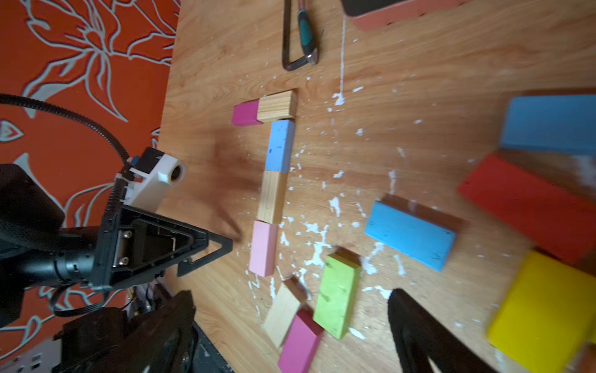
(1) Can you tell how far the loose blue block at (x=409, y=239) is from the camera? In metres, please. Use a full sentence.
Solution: The estimated depth of the loose blue block at (x=409, y=239) from the camera is 0.160 m.
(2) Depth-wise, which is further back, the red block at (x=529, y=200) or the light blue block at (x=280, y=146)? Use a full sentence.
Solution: Of the two, the red block at (x=529, y=200) and the light blue block at (x=280, y=146), the farther is the light blue block.
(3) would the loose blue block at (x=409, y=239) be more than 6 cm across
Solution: no
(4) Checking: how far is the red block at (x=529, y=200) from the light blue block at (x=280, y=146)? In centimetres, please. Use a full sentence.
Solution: The actual distance between the red block at (x=529, y=200) and the light blue block at (x=280, y=146) is close to 21.2 cm.
